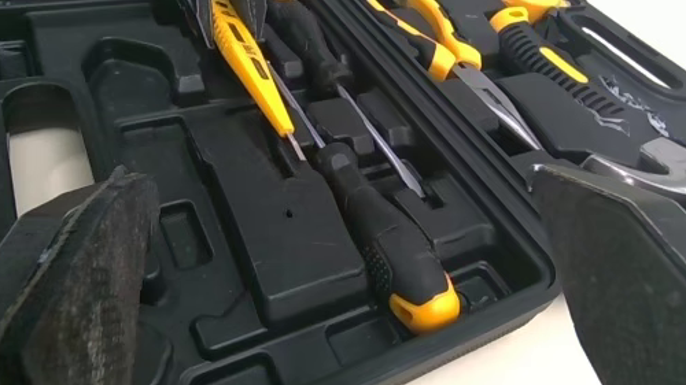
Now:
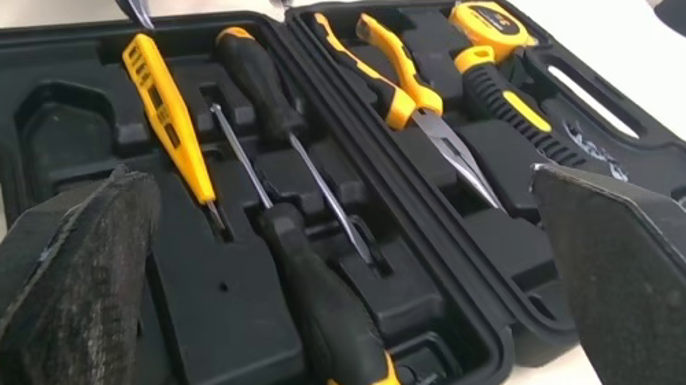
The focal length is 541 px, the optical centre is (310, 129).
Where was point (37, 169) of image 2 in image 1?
[104, 115]
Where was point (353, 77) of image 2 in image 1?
[394, 34]
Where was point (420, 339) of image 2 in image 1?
[472, 267]
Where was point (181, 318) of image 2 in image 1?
[252, 240]
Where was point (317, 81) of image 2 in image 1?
[360, 37]
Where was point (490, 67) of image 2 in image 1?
[525, 26]
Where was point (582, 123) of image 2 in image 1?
[618, 77]
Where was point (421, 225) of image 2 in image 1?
[470, 162]
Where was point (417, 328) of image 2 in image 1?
[470, 254]
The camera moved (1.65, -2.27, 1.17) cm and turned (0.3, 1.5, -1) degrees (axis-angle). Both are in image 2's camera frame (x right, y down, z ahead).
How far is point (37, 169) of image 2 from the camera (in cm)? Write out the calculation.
Same point in image 1: (104, 115)
Lens distortion: small
Without the rotation = (104, 115) rotated by (-0.3, -1.5, 1) degrees = (88, 114)
Parallax in y = 114 - 169 = -55 px
Pixels from centre = 114 - 129 = -15 px
Depth = (focal length · move down - pixels from centre · move ahead) / parallax = (541 · (-2.27) - (-15) · 1.17) / (-55) = (-1228.07 - (-17.55)) / (-55) = -1210.52 / (-55) = 22.0 cm
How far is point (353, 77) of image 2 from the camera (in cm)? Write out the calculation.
Same point in image 1: (394, 34)
Lens distortion: small
Without the rotation = (394, 34) rotated by (-0.3, -1.5, 1) degrees = (381, 39)
Parallax in y = 39 - 77 = -38 px
Pixels from centre = 39 - 129 = -90 px
Depth = (focal length · move down - pixels from centre · move ahead) / parallax = (541 · (-2.27) - (-90) · 1.17) / (-38) = (-1228.07 - (-105.3)) / (-38) = -1122.77 / (-38) = 29.5 cm
